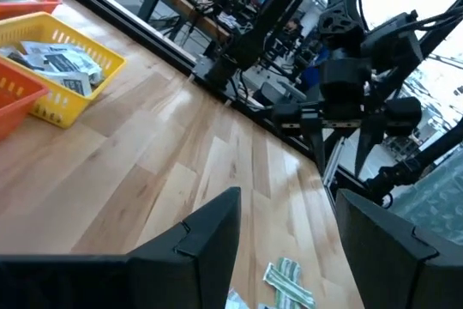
how far do I still have to push forward to be even with the green-striped packet at (300, 295) Answer: 7 inches.
Would the jaws have to travel up or down in the wrist-cam image to be aimed directly at the green-striped packet at (300, 295)? Answer: Down.
Which way to the green-striped packet at (300, 295) from the tool tip, left or right? Answer: Right.
